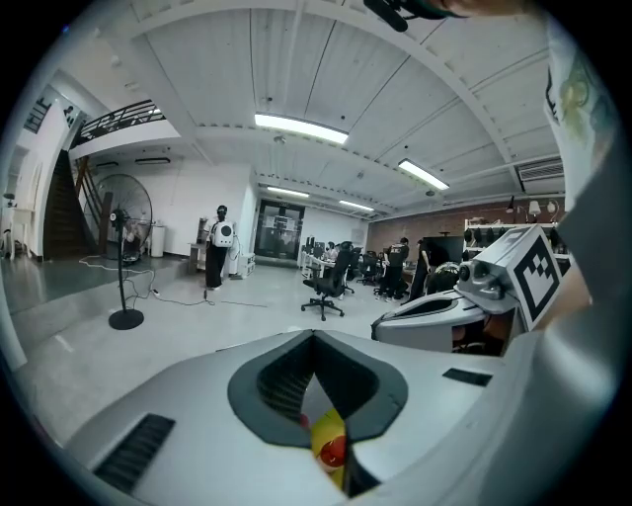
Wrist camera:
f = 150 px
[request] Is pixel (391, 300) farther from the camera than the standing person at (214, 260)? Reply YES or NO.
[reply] YES
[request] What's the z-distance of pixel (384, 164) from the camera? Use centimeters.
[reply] Depth: 272.2 centimeters.
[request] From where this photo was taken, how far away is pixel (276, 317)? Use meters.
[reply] Somewhere near 1.947 meters.
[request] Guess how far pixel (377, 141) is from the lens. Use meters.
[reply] Maybe 2.083 meters.
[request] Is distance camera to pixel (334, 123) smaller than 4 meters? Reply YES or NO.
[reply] YES
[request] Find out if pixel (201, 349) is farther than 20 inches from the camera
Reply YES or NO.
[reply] YES
